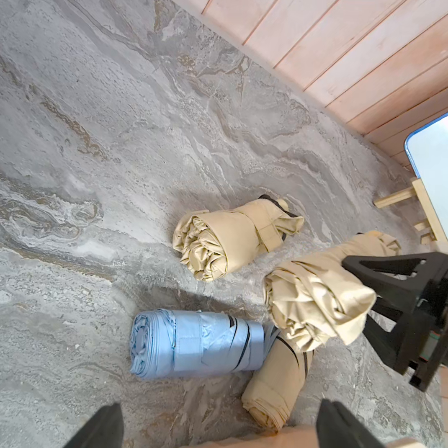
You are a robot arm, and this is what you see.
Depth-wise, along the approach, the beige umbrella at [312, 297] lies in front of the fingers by 12.4 centimeters.
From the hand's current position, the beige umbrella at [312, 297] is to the right.
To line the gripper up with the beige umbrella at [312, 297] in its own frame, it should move 7.4 centimeters to the right and 4.3 centimeters down.
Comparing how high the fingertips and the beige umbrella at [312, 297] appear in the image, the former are lower.
